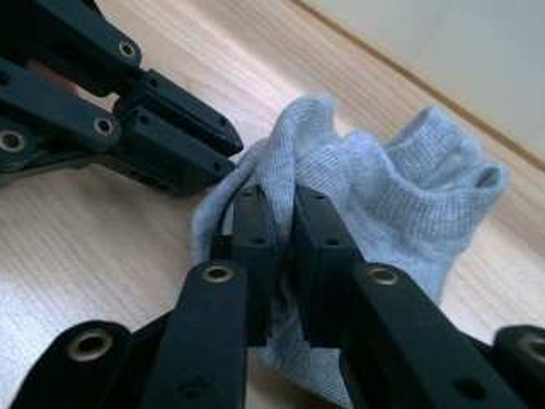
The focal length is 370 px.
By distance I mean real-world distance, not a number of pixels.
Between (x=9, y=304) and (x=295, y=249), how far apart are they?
92mm

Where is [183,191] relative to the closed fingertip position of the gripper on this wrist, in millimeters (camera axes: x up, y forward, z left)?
(11, 14, 32)

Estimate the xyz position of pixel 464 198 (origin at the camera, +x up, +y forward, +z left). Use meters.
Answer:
(0.001, 0.093, -0.047)

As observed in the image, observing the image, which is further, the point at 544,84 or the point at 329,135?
the point at 544,84

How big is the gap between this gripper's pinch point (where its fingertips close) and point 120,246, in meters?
0.055

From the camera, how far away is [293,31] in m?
0.182

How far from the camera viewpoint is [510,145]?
0.169 meters

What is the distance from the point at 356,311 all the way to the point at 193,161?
2.72 inches

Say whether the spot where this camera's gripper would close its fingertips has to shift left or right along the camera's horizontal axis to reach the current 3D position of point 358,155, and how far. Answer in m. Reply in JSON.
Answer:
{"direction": "right", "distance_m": 0.021}

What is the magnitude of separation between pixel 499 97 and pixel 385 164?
9.3cm

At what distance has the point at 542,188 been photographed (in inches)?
6.41

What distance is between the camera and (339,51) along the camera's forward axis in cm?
18.1

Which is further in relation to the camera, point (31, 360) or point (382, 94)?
point (382, 94)

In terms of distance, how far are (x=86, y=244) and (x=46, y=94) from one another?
0.187ft

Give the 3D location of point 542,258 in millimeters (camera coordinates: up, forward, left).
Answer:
(-20, 147, -103)

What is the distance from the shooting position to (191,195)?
13.5cm

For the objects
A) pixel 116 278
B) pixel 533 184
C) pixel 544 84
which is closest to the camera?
pixel 116 278

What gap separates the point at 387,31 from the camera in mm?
167

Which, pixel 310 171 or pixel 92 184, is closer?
pixel 310 171

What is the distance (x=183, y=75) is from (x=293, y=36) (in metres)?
0.059

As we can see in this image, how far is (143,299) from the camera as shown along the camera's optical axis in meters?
0.117

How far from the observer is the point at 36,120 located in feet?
0.261

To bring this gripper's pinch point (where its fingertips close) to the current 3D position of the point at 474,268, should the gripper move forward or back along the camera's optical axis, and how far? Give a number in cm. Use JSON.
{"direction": "forward", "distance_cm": 2.8}

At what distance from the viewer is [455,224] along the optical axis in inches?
3.72

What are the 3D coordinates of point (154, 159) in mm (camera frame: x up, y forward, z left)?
(14, 111, 36)

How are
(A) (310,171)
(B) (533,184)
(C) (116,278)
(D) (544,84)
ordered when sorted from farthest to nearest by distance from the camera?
(B) (533,184), (D) (544,84), (C) (116,278), (A) (310,171)

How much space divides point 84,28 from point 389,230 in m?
0.096
